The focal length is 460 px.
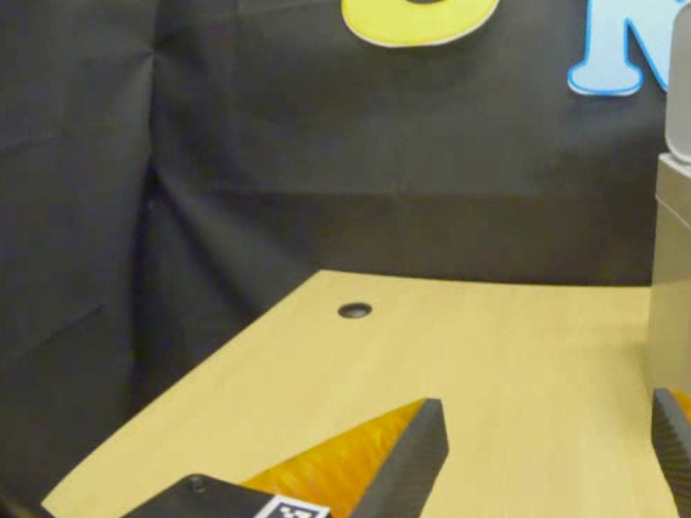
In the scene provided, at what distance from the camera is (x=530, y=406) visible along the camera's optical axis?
1.536 ft

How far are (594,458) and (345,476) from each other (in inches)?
14.99

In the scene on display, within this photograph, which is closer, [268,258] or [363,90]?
[363,90]

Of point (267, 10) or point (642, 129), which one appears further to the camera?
point (267, 10)

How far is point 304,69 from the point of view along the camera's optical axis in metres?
0.834

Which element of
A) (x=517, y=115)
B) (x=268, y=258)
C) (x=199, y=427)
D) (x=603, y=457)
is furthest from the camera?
(x=268, y=258)

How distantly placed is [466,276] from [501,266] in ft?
0.252

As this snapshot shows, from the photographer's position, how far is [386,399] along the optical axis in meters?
0.534

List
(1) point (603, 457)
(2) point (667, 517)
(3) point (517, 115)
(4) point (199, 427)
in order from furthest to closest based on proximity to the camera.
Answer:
(3) point (517, 115) > (4) point (199, 427) > (1) point (603, 457) > (2) point (667, 517)

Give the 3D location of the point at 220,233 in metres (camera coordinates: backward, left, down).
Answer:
(-1.108, 0.321, -0.062)

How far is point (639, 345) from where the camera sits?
1.744ft

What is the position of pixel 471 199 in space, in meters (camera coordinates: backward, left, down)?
(-0.791, -0.230, -0.124)

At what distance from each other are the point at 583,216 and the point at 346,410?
552 millimetres

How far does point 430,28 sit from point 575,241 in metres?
0.524

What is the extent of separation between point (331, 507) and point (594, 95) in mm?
762

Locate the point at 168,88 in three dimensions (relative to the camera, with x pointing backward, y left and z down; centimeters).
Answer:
(-102.0, 49.6, -44.2)

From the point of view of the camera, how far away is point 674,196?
0.337 m

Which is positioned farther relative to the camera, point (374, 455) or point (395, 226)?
point (395, 226)

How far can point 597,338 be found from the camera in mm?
579

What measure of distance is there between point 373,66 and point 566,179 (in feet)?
1.420

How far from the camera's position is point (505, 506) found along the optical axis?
0.338 metres

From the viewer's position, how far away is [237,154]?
0.986 metres

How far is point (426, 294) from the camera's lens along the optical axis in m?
0.827
